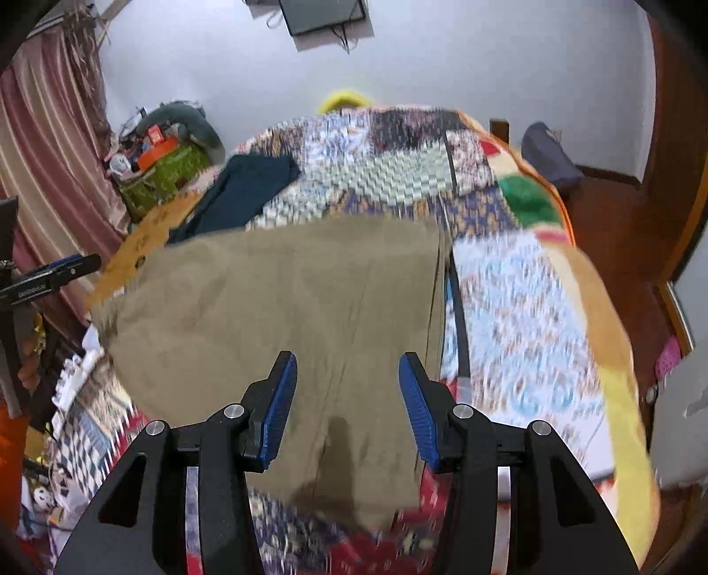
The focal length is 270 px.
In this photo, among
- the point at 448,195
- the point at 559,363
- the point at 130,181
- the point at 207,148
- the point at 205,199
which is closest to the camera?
the point at 559,363

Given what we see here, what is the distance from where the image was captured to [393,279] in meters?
0.249

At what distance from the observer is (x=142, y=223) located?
837 mm

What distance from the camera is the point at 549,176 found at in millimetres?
993

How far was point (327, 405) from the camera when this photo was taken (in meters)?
0.175

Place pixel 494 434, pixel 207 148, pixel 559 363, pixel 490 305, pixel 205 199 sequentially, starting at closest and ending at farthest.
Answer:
1. pixel 494 434
2. pixel 559 363
3. pixel 490 305
4. pixel 205 199
5. pixel 207 148

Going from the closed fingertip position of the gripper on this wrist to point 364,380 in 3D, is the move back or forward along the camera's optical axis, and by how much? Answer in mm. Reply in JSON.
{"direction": "forward", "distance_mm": 63}

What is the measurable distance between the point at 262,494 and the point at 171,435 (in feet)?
0.354

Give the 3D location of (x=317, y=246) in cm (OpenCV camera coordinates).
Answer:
(-3.2, -5.2, 30.4)

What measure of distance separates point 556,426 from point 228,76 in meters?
1.909

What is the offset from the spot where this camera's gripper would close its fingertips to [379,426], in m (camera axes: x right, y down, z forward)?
(0.021, 0.053, 0.038)

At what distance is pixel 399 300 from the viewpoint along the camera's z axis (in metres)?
0.238

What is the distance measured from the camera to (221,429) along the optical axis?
6.5 centimetres

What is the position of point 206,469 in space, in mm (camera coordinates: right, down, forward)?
(-35, 44, 51)

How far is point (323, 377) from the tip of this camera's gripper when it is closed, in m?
0.069

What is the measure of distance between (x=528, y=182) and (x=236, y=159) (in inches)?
25.13

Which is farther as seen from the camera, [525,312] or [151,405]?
[525,312]

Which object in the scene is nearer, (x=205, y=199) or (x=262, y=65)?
(x=205, y=199)

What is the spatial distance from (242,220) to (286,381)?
436 millimetres

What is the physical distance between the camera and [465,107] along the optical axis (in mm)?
1160

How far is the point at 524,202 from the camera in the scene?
31.7 cm

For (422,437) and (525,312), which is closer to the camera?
(422,437)

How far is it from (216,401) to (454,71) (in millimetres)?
1641

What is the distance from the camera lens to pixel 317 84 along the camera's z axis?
1183 millimetres

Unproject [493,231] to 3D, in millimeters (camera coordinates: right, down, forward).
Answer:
(182, -76, 299)

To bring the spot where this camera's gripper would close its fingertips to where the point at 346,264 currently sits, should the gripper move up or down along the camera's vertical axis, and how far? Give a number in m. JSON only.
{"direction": "up", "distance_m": 0.065}

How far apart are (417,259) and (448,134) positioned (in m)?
0.432
